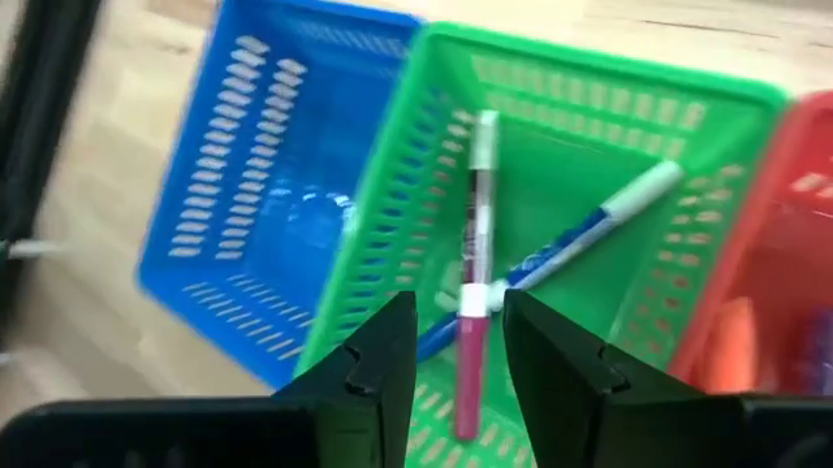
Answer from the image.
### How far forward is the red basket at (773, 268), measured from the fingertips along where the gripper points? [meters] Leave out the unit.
0.038

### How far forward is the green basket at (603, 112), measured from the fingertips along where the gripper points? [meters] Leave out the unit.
0.056

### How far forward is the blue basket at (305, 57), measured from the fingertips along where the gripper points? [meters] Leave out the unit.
0.153

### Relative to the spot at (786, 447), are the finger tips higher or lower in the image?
higher

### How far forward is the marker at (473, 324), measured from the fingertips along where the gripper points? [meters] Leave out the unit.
0.050

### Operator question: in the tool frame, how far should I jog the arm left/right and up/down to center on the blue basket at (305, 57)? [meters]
left: 0.075, up: 0.066

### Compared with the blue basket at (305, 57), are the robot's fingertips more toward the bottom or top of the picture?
bottom

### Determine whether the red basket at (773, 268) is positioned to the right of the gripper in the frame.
yes

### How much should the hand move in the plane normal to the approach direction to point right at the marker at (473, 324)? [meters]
right: 0.009, down: 0.036

